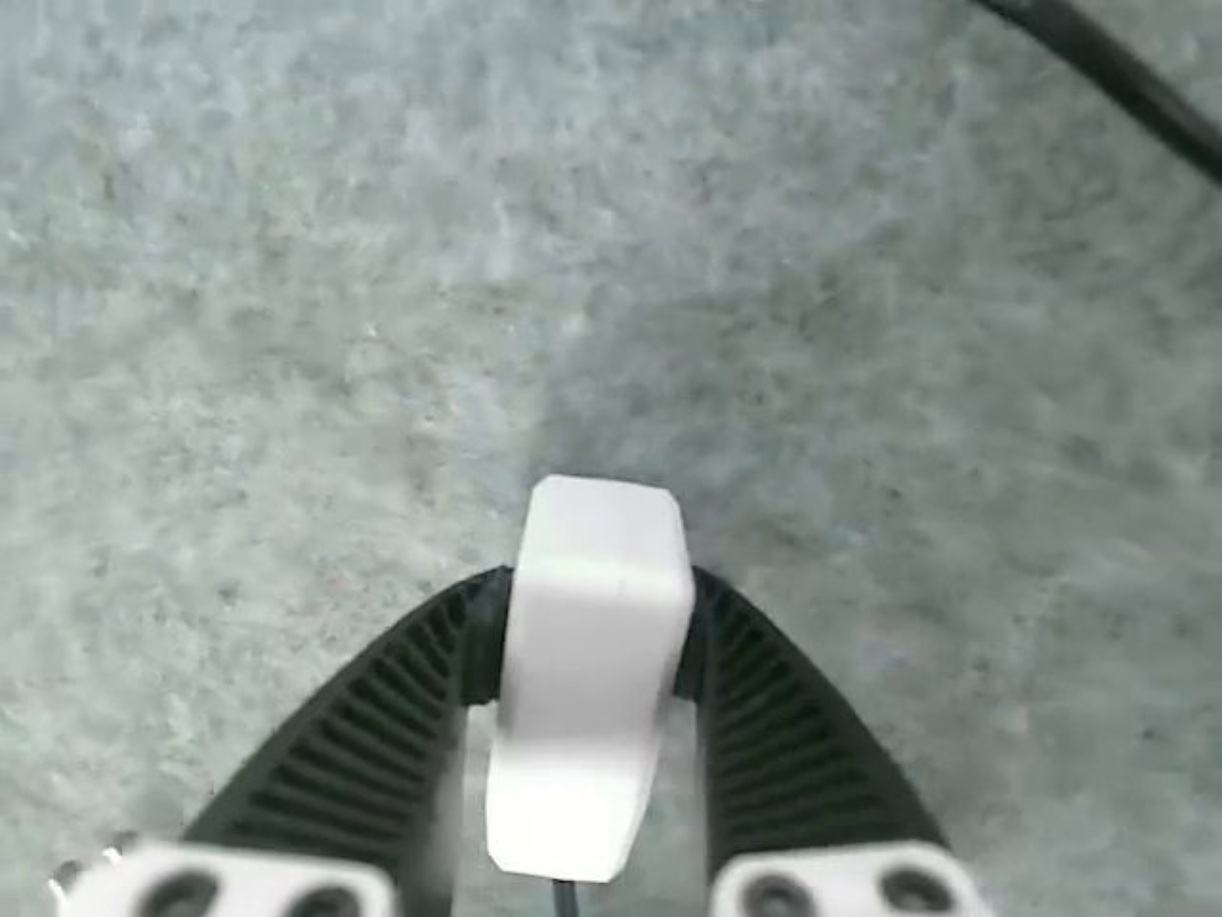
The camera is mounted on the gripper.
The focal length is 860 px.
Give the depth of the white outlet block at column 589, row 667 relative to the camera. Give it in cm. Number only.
11.3

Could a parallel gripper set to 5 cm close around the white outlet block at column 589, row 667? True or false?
true

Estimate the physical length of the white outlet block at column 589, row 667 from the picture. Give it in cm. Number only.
6.0

